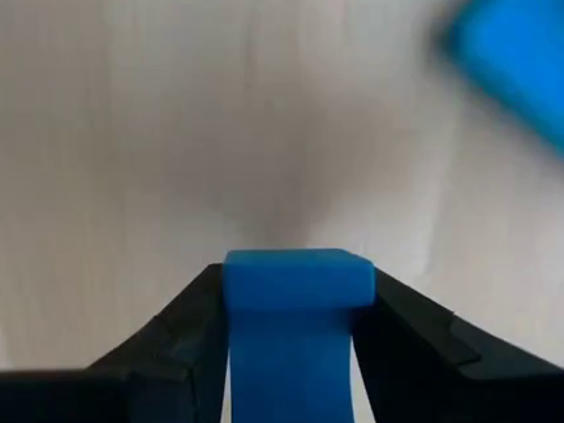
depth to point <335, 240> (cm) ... 13.1
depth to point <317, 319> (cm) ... 8.5
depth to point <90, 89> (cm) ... 10.9
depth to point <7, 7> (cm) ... 10.0
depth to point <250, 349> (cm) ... 8.3
